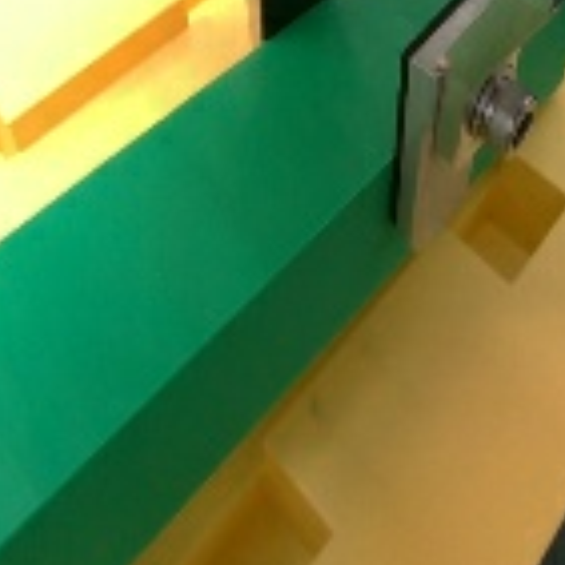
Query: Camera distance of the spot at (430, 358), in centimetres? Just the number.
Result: 15
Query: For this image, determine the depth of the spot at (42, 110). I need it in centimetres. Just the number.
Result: 20
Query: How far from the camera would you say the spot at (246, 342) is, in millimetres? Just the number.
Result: 110
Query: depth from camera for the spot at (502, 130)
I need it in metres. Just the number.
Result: 0.10
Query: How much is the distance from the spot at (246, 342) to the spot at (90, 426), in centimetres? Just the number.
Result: 3
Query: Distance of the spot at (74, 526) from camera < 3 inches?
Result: No.
